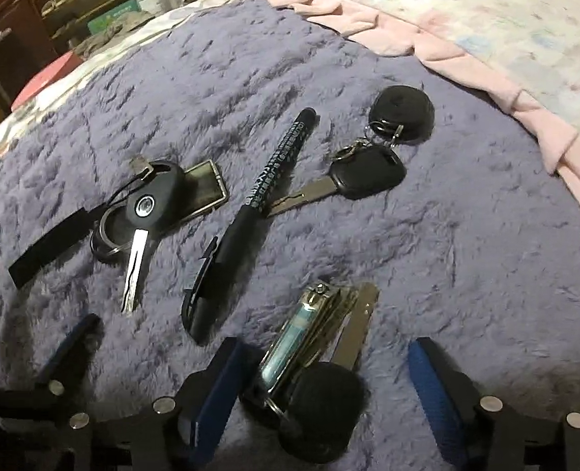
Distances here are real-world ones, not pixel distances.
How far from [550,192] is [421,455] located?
154mm

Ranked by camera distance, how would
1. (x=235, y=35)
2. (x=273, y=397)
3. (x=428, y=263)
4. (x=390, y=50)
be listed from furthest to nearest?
1. (x=235, y=35)
2. (x=390, y=50)
3. (x=428, y=263)
4. (x=273, y=397)

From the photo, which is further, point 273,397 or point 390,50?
point 390,50

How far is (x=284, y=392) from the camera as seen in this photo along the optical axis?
0.333 ft

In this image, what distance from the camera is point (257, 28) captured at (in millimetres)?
255

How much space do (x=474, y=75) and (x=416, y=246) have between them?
14.2 cm

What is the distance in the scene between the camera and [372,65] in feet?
0.659

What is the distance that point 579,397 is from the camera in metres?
0.075

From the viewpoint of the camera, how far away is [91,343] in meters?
0.123

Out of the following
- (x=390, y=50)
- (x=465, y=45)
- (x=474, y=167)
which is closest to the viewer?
(x=474, y=167)

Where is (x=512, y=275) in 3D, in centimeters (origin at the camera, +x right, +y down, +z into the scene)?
(9.7, 1.6, 11.1)

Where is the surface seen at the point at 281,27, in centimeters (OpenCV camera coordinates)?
(-1.5, -19.9, 25.2)

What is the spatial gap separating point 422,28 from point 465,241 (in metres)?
0.184

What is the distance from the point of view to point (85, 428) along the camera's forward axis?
0.054 meters

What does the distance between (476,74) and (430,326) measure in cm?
17.3

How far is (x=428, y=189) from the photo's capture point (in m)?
0.140

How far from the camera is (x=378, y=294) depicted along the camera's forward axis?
0.117 metres

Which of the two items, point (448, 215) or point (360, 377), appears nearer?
point (360, 377)

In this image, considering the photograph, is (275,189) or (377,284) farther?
(275,189)

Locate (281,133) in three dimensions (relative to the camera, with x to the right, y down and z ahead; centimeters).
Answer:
(-0.6, -5.8, 17.1)

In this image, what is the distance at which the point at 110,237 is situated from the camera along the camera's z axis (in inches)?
5.70

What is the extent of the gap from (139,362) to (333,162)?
13.1 cm

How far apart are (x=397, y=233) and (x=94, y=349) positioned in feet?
0.495
